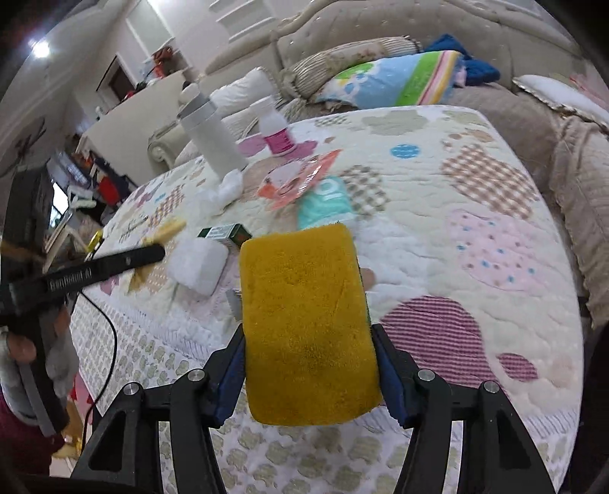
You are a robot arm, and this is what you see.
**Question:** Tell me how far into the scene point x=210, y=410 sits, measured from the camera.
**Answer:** around 2.4 inches

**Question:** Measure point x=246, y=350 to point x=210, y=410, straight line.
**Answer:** around 1.5 inches

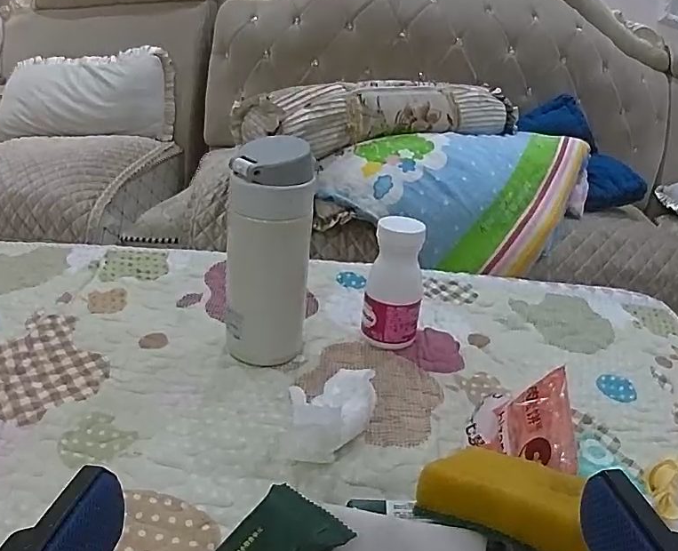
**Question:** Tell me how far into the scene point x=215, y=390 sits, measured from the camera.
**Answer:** around 15.7 inches

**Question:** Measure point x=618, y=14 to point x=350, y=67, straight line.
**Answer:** around 37.7 inches

